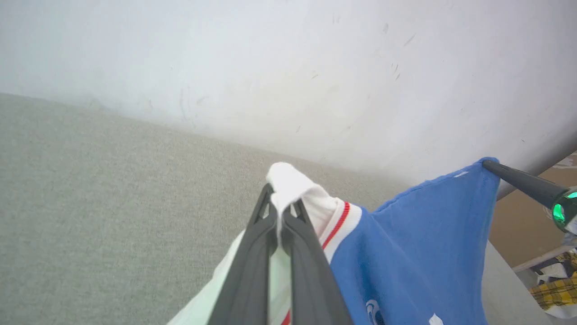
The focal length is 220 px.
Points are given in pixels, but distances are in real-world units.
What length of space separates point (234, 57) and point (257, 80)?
6.1cm

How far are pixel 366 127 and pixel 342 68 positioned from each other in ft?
0.616

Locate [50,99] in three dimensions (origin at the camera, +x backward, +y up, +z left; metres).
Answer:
(-0.414, 0.113, 0.466)

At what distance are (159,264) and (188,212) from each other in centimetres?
6.3

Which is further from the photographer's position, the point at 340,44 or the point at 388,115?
the point at 388,115

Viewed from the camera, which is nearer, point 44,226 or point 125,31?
point 44,226

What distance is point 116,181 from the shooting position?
0.246 metres

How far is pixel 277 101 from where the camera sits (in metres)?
0.493

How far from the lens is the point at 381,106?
21.56 inches

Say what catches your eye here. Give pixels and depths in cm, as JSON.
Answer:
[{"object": "wall", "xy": [289, 68], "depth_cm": 44.7}]

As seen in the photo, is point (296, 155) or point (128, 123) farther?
point (296, 155)

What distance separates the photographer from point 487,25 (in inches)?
17.66

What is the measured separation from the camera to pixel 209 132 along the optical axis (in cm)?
51.8

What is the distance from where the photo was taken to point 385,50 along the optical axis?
1.483 feet

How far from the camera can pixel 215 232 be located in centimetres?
24.4

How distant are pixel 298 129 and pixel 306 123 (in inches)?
0.99

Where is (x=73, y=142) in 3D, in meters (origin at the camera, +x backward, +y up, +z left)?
(-0.265, 0.018, 0.265)

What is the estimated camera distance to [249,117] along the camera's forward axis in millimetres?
509
